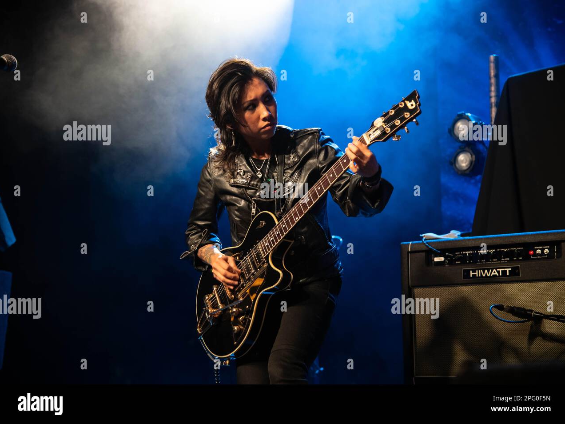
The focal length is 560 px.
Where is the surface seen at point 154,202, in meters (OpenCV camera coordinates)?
(-1.11, -0.08, 4.85)

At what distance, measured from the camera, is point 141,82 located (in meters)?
4.88

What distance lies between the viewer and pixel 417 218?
463cm

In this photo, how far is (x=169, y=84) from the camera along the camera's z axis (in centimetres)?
491

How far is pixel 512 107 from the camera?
9.38 ft

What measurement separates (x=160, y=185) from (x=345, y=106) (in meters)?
1.74

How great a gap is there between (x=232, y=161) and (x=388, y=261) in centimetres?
228

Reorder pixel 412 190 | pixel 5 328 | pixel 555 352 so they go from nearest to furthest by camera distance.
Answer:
pixel 555 352, pixel 5 328, pixel 412 190

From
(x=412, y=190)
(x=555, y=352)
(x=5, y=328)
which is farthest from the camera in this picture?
(x=412, y=190)

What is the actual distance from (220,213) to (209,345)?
73 cm

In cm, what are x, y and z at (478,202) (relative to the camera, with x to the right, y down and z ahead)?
(101, -5, 290)

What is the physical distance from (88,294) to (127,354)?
2.00ft

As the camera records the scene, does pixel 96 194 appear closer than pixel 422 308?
No

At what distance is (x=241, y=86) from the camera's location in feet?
9.11

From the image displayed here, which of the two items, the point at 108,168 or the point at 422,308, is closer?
the point at 422,308

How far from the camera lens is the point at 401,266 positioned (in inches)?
106

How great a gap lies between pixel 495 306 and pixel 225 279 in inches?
46.4

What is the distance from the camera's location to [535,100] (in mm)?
2787

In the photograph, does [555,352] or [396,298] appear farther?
[396,298]

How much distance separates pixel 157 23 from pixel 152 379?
3.04m

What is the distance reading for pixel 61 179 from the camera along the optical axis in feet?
15.6

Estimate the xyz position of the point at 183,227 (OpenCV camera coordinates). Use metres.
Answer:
(-0.86, 0.14, 4.88)

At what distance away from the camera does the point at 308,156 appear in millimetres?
2699
